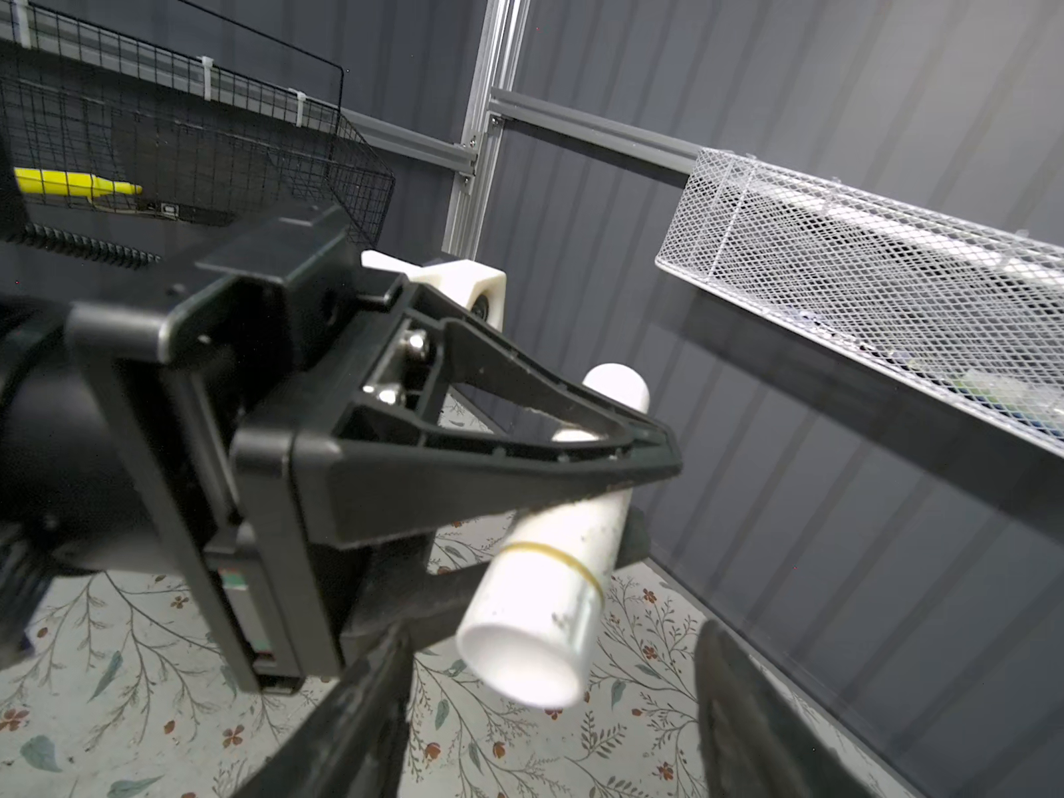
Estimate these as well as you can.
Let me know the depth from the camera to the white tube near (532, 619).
78 mm
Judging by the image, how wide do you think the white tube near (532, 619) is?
23 mm
